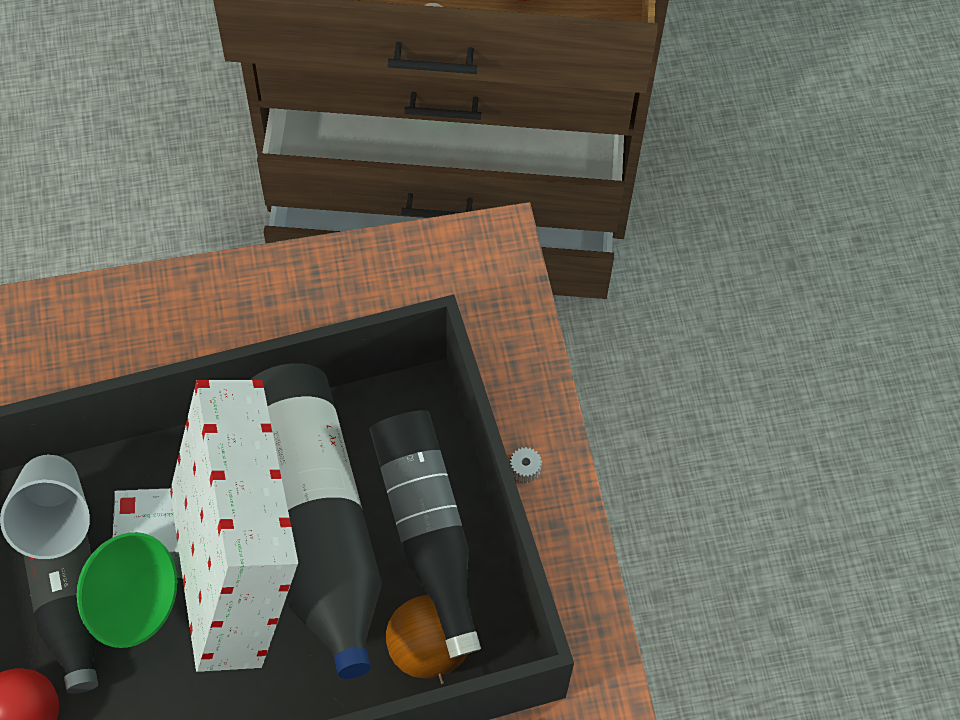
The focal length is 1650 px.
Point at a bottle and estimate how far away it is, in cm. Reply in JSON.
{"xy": [323, 516], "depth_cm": 151.7}
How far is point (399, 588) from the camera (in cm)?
166.0
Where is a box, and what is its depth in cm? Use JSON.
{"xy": [231, 525], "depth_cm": 140.7}
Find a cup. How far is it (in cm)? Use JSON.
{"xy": [45, 509], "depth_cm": 161.5}
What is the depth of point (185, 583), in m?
1.546
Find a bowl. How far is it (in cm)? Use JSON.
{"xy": [127, 589], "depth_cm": 159.0}
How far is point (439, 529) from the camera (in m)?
1.543
